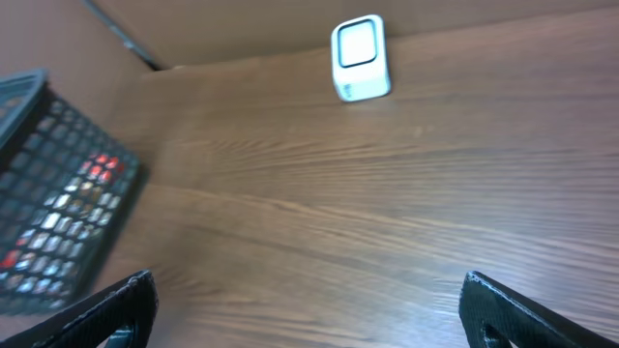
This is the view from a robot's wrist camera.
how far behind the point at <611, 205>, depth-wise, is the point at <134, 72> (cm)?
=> The offset in depth of the point at <134, 72> relative to the point at <611, 205> is 71.3 centimeters.
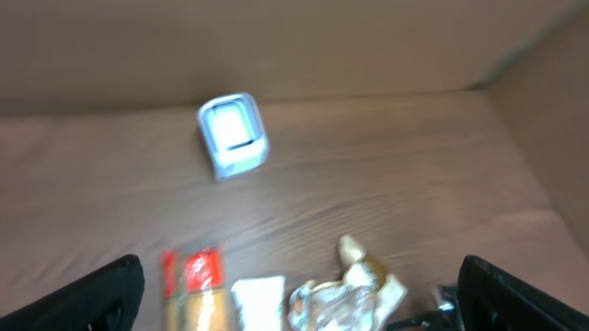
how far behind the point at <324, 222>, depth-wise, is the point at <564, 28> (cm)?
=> The offset in depth of the point at <564, 28> relative to the point at <324, 222> is 15.0 centimeters.
